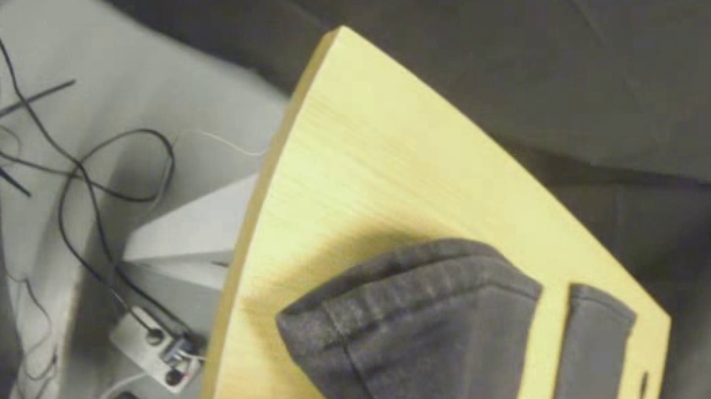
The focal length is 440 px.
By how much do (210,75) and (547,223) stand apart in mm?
1097

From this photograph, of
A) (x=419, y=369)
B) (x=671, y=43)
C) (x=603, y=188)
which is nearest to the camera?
(x=419, y=369)

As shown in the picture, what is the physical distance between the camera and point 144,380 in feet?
2.931

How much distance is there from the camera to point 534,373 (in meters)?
0.312

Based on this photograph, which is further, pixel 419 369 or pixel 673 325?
pixel 673 325

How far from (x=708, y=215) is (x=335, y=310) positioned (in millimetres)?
1426

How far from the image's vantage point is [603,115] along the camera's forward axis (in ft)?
3.265

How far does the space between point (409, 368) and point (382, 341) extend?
0.016 meters

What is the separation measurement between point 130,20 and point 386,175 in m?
1.171

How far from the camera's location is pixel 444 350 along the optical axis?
157 millimetres

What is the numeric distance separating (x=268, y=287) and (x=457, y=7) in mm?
834

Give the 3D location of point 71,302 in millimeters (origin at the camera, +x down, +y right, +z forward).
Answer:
(222, -682, 839)

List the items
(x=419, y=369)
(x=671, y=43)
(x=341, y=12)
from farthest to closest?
(x=341, y=12), (x=671, y=43), (x=419, y=369)

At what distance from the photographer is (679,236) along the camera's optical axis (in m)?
1.079

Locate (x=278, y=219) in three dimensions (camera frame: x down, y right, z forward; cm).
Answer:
(0.9, -3.5, 19.2)

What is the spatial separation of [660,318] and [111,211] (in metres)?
1.297

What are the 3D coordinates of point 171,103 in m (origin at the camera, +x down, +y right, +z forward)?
(-0.314, -0.504, 1.091)

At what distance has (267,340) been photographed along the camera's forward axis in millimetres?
174

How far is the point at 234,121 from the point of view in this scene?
1212 millimetres

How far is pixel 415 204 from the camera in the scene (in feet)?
0.815

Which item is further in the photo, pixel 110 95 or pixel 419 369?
pixel 110 95

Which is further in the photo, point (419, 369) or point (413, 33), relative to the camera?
point (413, 33)

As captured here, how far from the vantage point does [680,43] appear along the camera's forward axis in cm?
66.2
